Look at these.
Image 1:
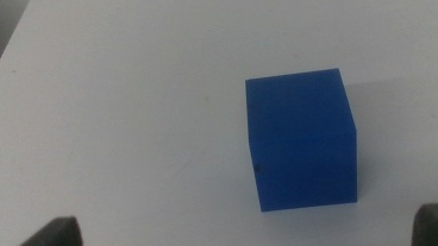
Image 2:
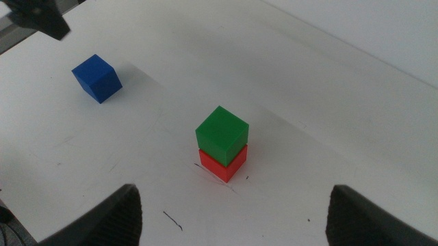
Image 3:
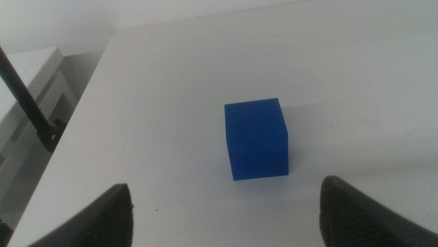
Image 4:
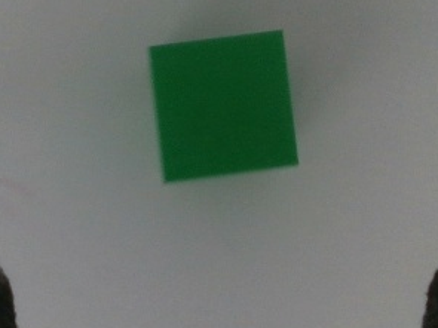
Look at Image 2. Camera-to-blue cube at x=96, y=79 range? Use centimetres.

50.5 cm.

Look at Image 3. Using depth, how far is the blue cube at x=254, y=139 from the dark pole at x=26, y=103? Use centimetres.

34.7 cm.

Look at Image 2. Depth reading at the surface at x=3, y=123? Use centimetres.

54.1 cm.

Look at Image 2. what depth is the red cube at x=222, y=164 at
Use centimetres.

42.4 cm.

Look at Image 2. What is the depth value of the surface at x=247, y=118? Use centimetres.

52.3 cm.

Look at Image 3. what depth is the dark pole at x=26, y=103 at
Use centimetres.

42.3 cm.

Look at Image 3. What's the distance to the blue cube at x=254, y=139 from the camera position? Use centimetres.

23.2 cm.

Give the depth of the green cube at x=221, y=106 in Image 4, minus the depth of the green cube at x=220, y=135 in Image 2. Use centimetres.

-14.7 cm.

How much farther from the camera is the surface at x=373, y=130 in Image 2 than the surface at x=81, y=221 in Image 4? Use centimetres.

22.8 cm.

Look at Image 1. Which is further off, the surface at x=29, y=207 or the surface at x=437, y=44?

The surface at x=437, y=44.

